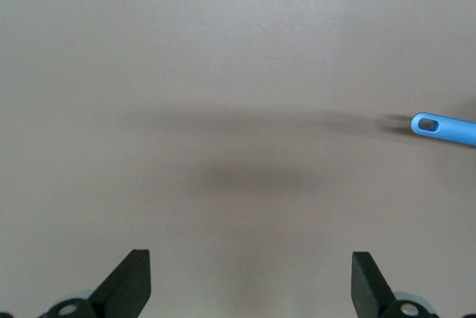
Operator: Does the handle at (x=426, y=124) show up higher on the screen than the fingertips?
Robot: yes
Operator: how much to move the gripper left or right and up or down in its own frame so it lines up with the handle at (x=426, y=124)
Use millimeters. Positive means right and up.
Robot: 212, 41
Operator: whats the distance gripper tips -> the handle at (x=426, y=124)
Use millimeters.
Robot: 363
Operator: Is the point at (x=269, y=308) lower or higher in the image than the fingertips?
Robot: lower
